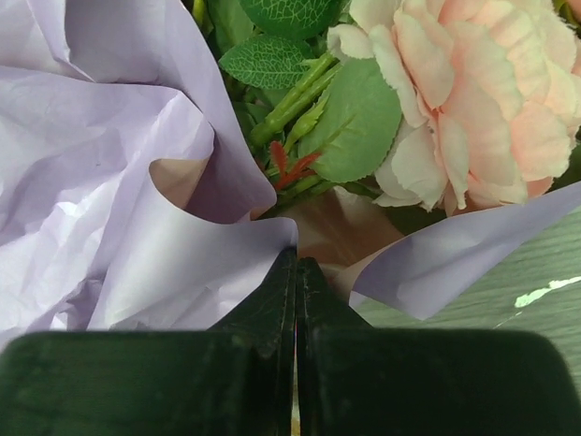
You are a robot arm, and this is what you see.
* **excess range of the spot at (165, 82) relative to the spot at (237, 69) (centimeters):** 3.8
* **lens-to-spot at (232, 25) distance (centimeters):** 14.5
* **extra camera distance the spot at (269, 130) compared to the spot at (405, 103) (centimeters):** 3.4
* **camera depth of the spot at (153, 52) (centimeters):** 16.7
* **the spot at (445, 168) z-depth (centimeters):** 11.1
